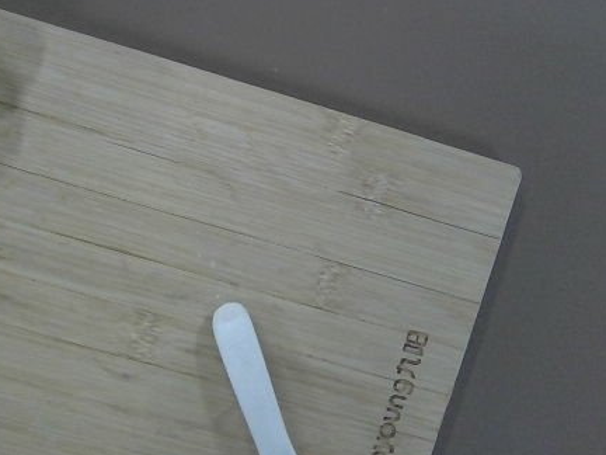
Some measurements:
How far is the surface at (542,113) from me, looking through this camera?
The depth is 31.5 centimeters.

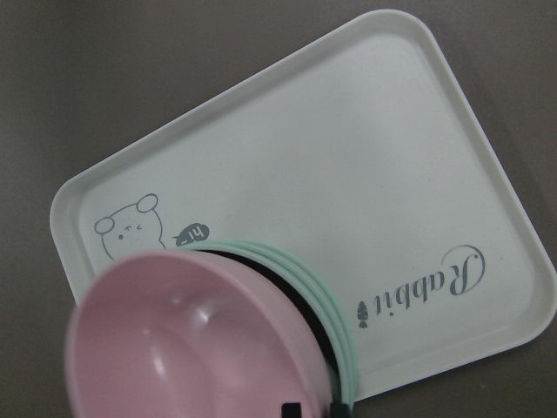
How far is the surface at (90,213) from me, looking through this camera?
The depth is 31.9 centimeters.

